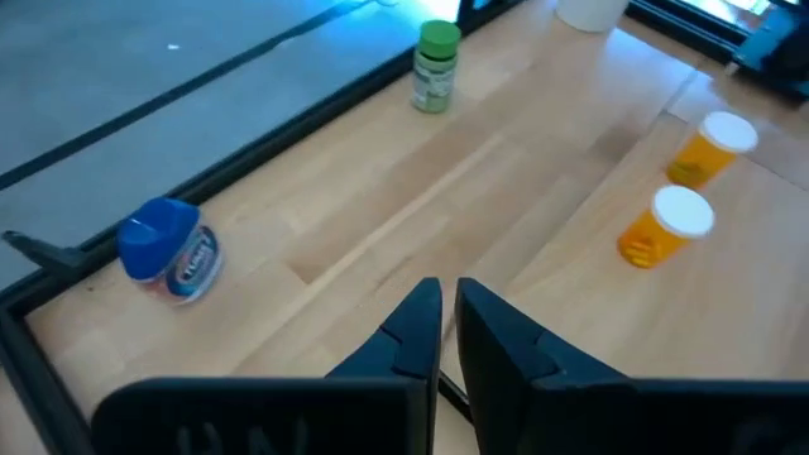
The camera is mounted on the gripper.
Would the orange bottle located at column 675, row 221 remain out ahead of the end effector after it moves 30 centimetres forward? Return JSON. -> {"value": false}
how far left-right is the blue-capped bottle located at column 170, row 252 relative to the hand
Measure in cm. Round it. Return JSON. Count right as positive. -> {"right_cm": -19}
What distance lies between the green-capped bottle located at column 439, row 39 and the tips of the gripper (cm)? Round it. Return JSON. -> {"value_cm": 39}
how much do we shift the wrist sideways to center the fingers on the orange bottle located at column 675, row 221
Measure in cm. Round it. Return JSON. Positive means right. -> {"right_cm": 19}
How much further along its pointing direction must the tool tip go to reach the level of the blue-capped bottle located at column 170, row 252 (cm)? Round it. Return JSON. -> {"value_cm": 18}
